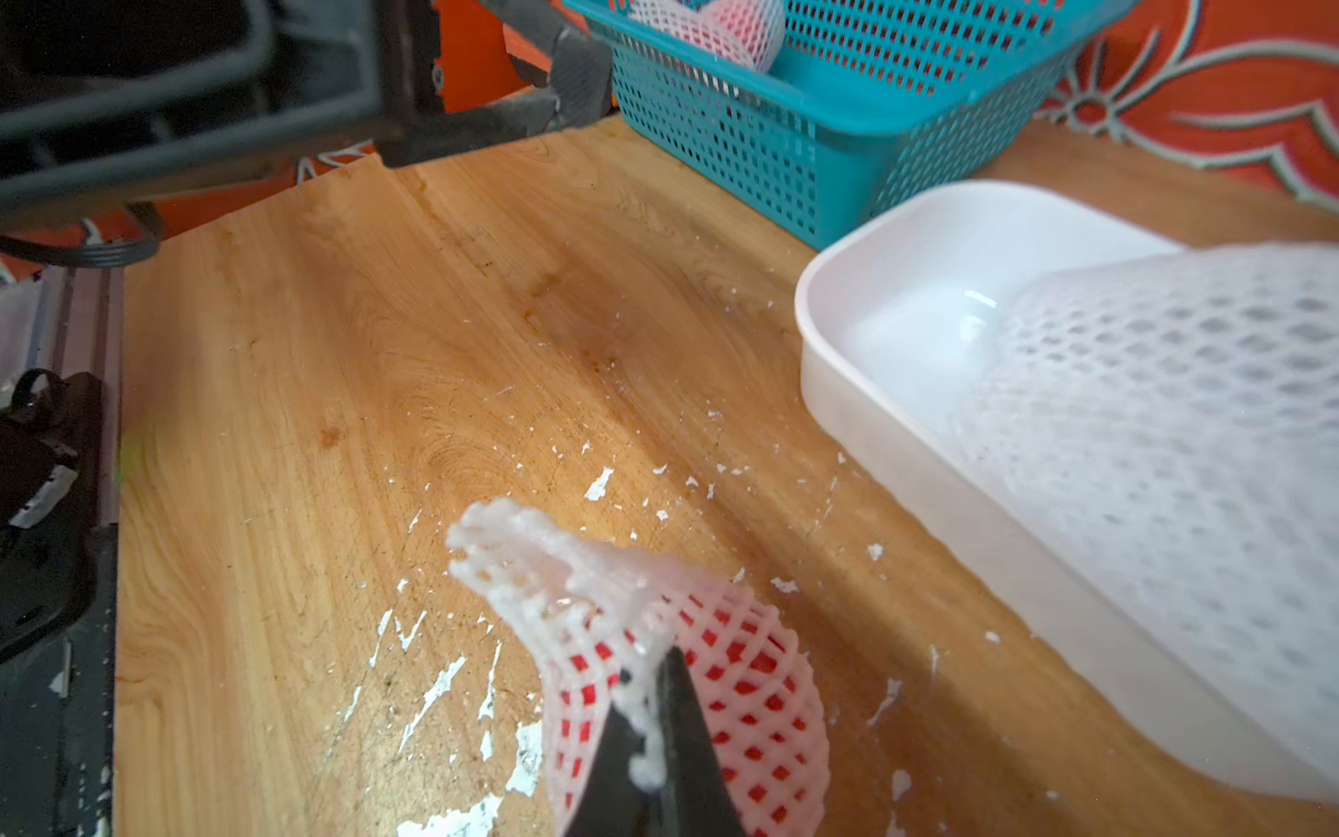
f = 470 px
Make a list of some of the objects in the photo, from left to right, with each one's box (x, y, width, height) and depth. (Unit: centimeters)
1. teal plastic basket: [566, 0, 571, 248], 24.8 cm
2. white plastic tray: [796, 181, 543, 620], 28.7 cm

